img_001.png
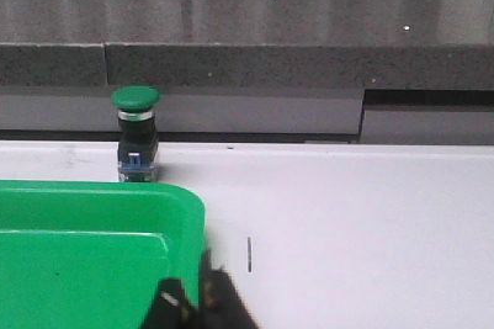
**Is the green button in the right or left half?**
left

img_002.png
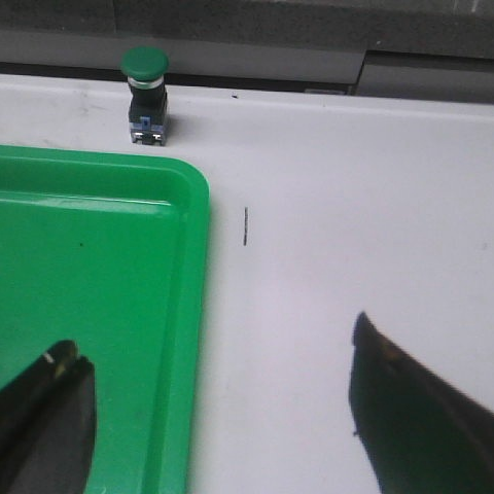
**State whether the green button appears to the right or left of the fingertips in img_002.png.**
left

